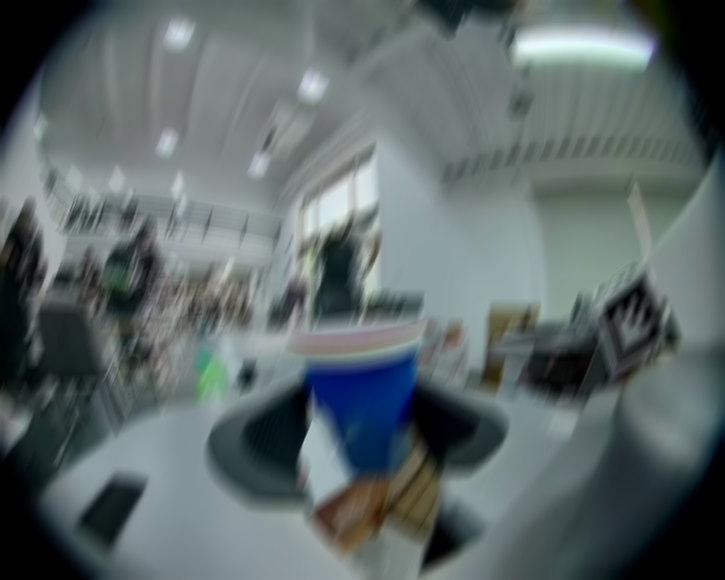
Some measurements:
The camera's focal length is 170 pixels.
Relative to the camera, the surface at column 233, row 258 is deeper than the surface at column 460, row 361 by 12.1 feet.
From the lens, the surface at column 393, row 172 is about 9.0 feet away.
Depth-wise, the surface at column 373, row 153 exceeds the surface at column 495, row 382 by 6.3 feet.
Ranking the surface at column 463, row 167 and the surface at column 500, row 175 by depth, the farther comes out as the surface at column 463, row 167.
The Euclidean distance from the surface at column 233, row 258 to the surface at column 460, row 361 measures 22.6 feet.
